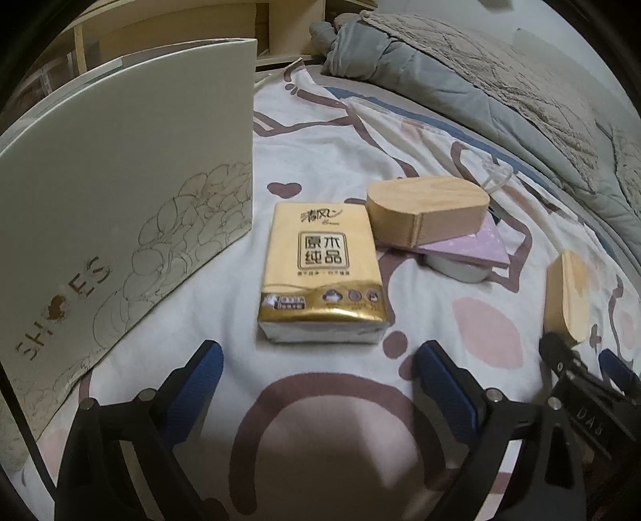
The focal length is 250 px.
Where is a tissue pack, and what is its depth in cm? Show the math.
Position in the image: (321, 277)
Opposite edges: (263, 272), (380, 273)
Apparent span = sqrt((380 - 263)**2 + (273 - 272)**2) = 117 px
Actual span ~ 5.1 cm
Distance = focal length * actual span / apparent span = 250 * 5.1 / 117 = 10.9 cm
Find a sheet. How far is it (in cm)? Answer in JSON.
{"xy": [224, 317], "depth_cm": 11.5}
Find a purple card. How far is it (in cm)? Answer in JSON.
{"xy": [469, 247], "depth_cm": 13.1}
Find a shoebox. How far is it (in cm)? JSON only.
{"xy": [120, 209], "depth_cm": 6.5}
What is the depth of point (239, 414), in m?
0.087
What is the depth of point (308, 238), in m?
0.114
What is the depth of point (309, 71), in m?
0.485
